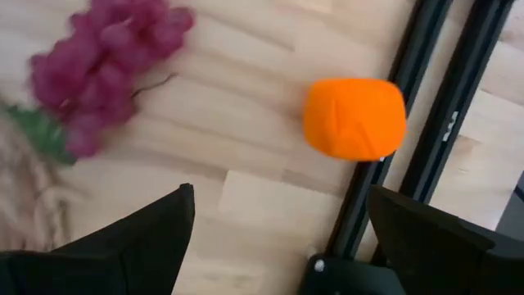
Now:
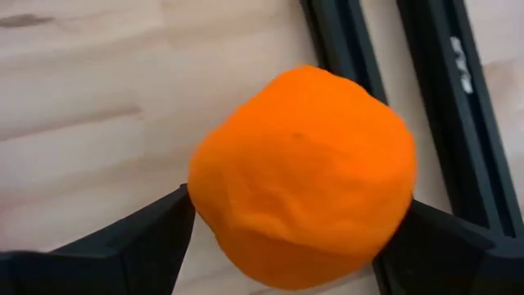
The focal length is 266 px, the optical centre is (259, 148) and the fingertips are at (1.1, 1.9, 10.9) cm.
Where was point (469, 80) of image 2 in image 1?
[448, 136]
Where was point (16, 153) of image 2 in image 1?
[227, 36]
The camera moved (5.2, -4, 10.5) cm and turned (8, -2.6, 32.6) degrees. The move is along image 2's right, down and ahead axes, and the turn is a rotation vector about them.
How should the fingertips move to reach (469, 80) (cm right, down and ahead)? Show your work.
In image 1: (448, 136)
Lens distortion: small
With the camera's turn undone = (448, 136) rotated by (-8, 2.6, -32.6) degrees = (435, 67)
Parallax in x = 435 - 469 = -34 px
Pixels from centre = 435 - 259 = 176 px
Depth = (focal length * move right - pixels from centre * move ahead) / parallax = (266 * 5.2 - 176 * 10.5) / (-34) = (1383.2 - 1848) / (-34) = -464.8 / (-34) = 13.7 cm
Right of the camera ≈ 11.0 cm
Down from the camera ≈ -3.6 cm
Offset = (right, down, depth) - fingertips = (11.0, -3.6, 13.7) - (1.1, 1.9, 10.9) = (9.9, -5.5, 2.8) cm
If I closed now, would that point be between the fingertips? no
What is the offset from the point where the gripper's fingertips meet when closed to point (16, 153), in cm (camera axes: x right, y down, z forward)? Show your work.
In image 1: (227, 36)
Lens distortion: small
With the camera's turn undone = (227, 36) rotated by (-8, 2.6, -32.6) degrees = (197, 106)
Parallax in x = 197 - 16 = 181 px
Pixels from centre = 197 - 259 = -62 px
Depth = (focal length * move right - pixels from centre * move ahead) / parallax = (266 * 5.2 - (-62) * 10.5) / 181 = (1383.2 - (-651)) / 181 = 2034.2 / 181 = 11.2 cm
Right of the camera ≈ -10.4 cm
Down from the camera ≈ 0.2 cm
Offset = (right, down, depth) - fingertips = (-10.4, 0.2, 11.2) - (1.1, 1.9, 10.9) = (-11.5, -1.7, 0.3) cm
If I closed now, would that point be between the fingertips? no
